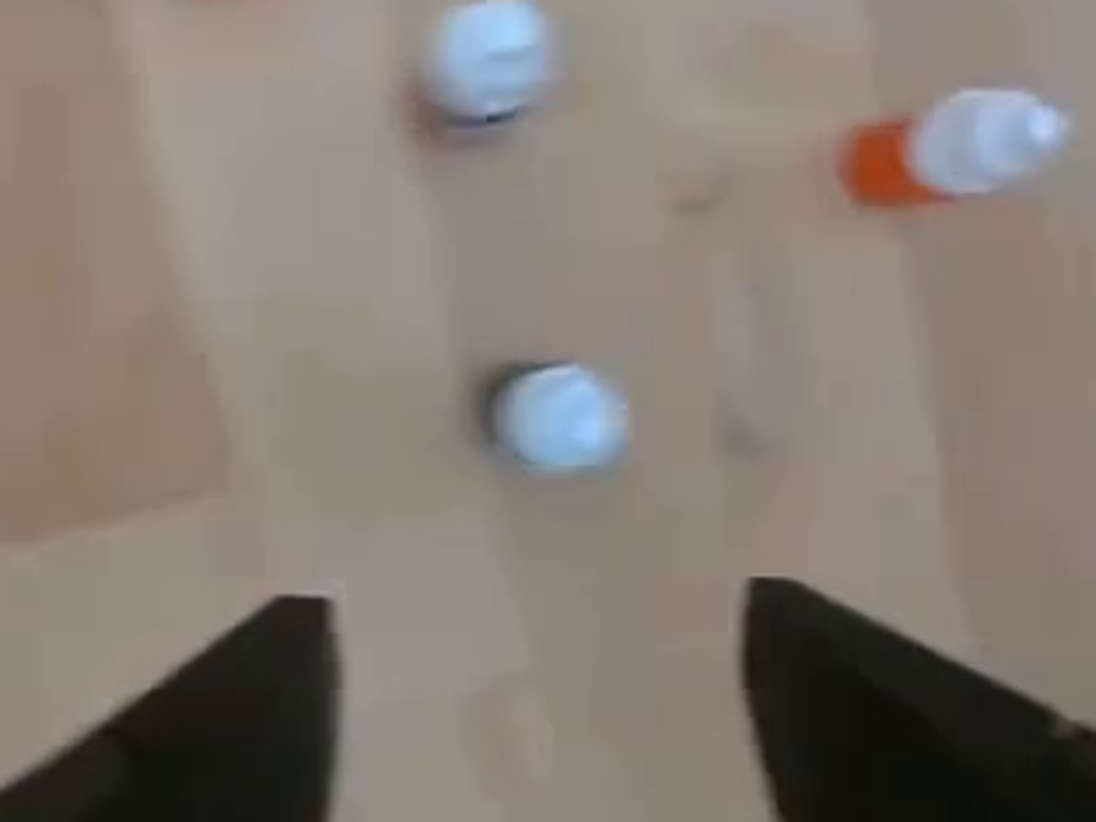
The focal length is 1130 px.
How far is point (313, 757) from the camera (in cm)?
8.9
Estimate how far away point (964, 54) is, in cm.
21.8
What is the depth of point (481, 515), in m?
0.214
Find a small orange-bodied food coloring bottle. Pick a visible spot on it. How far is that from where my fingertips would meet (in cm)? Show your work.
Where the fingertips would meet: at (549, 622), depth ~ 10.9 cm
Small orange-bodied food coloring bottle: at (957, 155), depth ~ 18.7 cm
Ahead = object depth - fingertip depth = 18.7 - 10.9 = 7.8 cm
Right of the fingertips ~ 7.6 cm
Down from the fingertips ~ -6.4 cm
Straight-line distance = sqrt(ahead**2 + right**2 + down**2) = sqrt(7.8**2 + 7.6**2 + (-6.4)**2) = 12.6 cm
